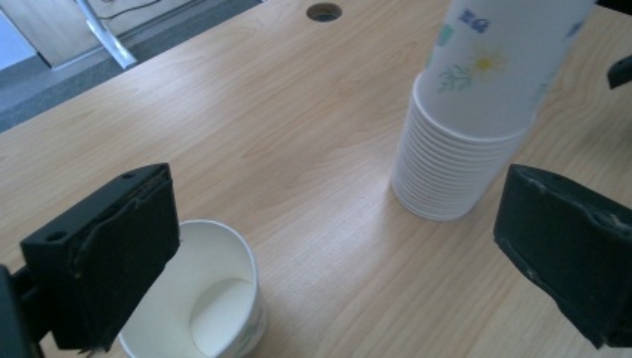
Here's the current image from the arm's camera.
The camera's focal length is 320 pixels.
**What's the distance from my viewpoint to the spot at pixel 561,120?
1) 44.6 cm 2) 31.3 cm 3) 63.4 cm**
2) 31.3 cm

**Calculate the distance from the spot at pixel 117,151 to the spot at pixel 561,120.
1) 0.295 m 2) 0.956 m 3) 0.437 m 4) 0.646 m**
3) 0.437 m

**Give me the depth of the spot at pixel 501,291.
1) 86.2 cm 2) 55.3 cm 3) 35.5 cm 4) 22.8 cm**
4) 22.8 cm

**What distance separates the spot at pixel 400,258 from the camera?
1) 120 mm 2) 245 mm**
2) 245 mm

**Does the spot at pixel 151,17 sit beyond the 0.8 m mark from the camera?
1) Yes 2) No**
1) Yes

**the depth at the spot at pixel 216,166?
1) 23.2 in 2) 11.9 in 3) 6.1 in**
2) 11.9 in

